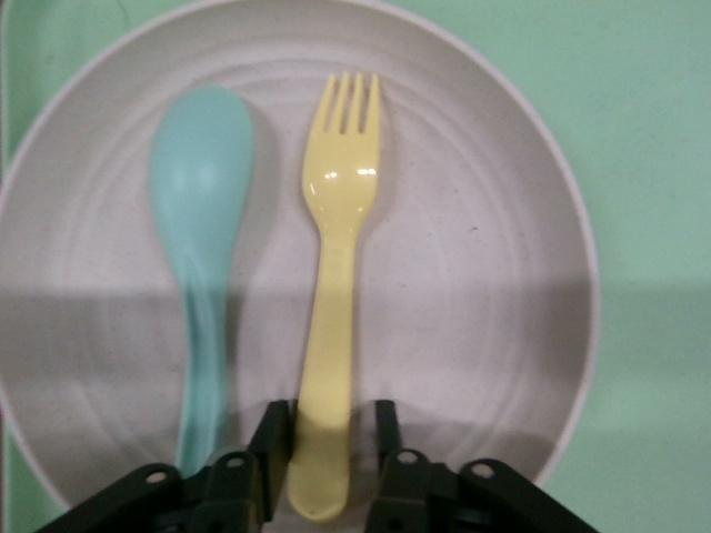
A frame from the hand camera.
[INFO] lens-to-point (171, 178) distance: 146 millimetres.
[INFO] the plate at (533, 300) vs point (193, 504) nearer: Point (193, 504).
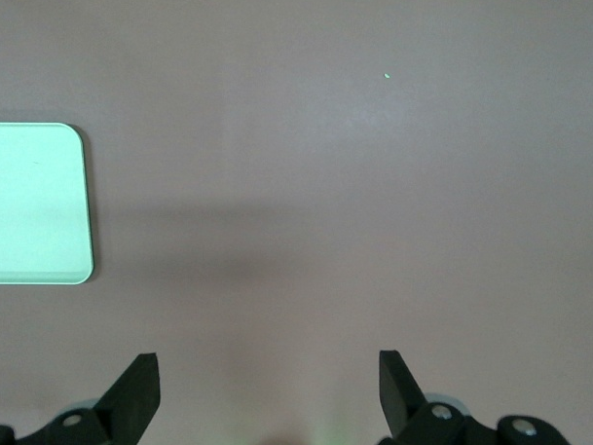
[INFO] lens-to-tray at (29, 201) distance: 614 millimetres.
